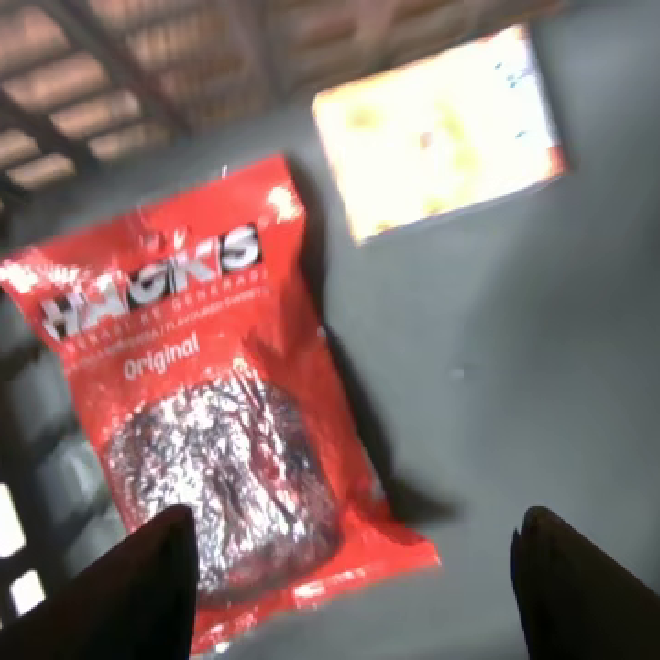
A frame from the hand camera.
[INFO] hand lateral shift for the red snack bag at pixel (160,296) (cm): 6.5 left
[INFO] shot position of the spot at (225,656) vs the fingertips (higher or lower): lower
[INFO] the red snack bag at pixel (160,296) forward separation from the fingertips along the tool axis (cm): 11.7
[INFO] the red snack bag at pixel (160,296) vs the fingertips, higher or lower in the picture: higher
